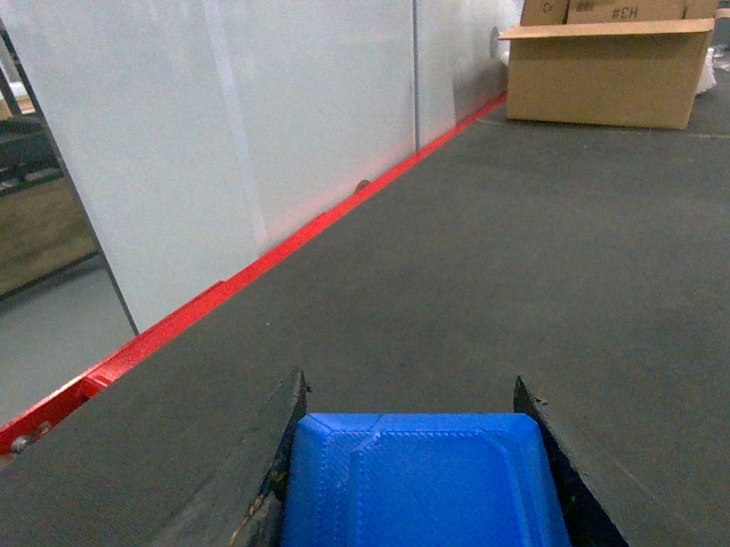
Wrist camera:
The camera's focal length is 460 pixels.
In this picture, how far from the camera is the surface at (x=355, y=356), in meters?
roughly 0.501 m
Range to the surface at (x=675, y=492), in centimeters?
roughly 33.9 cm
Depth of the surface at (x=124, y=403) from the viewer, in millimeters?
roughly 461 mm
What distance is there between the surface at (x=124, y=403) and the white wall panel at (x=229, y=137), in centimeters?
roughly 39.6 cm
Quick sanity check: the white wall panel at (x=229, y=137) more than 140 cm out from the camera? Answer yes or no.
no
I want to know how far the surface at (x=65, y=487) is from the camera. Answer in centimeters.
roughly 38.3 cm
